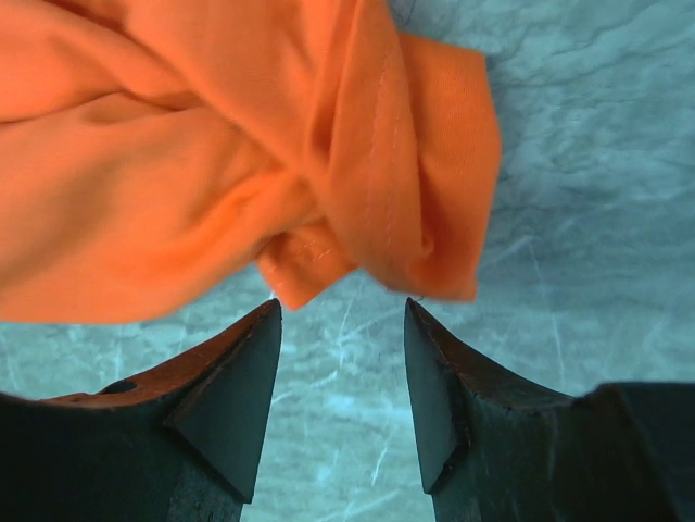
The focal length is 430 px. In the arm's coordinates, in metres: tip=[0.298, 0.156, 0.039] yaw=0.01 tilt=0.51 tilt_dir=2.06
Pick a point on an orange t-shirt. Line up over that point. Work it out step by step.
Orange t-shirt: pixel (217, 163)
Spot straight below the gripper: (362, 273)
Gap right in the picture ≈ -0.046 m
Gap up in the picture ≈ 0.047 m
Picture right, in the arm's axes = (cos(yaw), sin(yaw)) = (cos(0.01), sin(0.01)) = (1.000, 0.010)
Picture up, in the arm's axes = (-sin(yaw), cos(yaw)) = (-0.010, 1.000)
Move = gap right × picture right + gap up × picture up = -0.046 × (1.000, 0.010) + 0.047 × (-0.010, 1.000) = (-0.046, 0.047) m
Goal = tip + move = (0.298, 0.156) + (-0.046, 0.047) = (0.252, 0.203) m
Distance to move = √((-0.046)² + 0.047²) = 0.066 m
Lined up already (within 0.02 m)? 0.066 ≥ 0.02, so no
